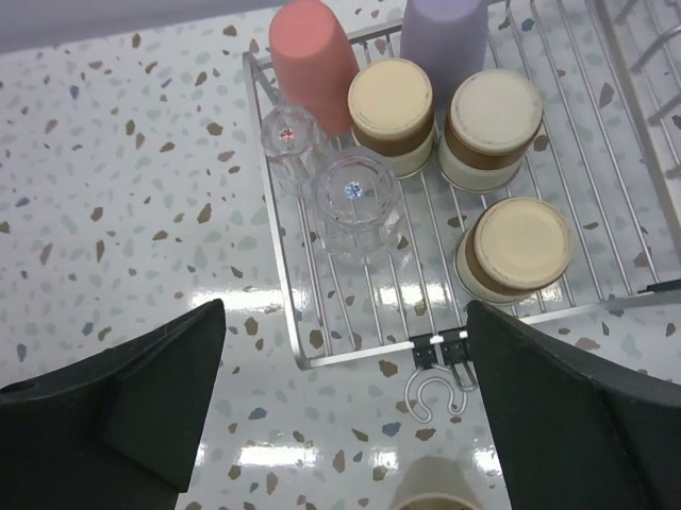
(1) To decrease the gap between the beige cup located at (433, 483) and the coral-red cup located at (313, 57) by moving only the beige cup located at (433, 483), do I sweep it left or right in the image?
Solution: left
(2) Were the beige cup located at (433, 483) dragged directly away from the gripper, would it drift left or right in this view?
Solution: right
